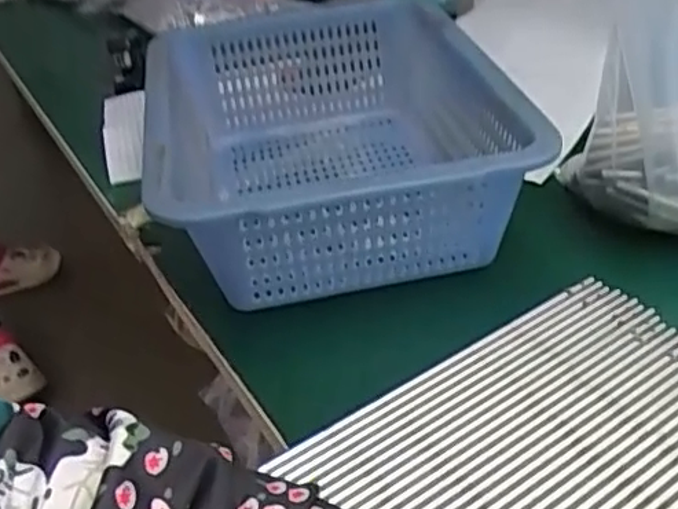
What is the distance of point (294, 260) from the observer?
1.438ft

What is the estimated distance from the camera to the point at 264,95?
2.185 feet

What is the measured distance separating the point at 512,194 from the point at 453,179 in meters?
0.044

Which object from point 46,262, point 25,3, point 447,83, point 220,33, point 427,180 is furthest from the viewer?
point 46,262

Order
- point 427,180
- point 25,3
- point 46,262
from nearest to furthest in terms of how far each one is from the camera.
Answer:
point 427,180 → point 25,3 → point 46,262

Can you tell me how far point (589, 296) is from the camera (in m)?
0.445

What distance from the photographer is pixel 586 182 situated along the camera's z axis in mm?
516

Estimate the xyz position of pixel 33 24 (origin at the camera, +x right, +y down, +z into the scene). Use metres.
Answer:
(-0.490, -0.370, 1.259)

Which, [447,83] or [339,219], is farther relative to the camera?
[447,83]

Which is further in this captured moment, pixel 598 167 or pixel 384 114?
pixel 384 114

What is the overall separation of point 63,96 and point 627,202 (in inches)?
38.77

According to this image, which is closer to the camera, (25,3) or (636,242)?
(636,242)

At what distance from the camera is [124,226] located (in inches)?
23.28

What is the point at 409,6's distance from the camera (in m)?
0.633

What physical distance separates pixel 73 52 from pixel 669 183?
3.189ft

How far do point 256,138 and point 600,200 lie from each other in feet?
0.959

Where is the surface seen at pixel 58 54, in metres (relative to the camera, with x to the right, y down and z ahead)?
(-0.433, -0.309, 1.210)

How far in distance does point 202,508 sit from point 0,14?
129.9 centimetres

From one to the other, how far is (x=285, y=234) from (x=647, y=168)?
0.238m

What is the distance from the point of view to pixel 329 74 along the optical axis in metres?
0.662

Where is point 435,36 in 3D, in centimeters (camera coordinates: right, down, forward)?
(7.4, -16.7, 58.9)

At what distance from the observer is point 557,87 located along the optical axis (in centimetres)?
75.5

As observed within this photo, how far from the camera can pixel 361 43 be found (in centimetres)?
65.2
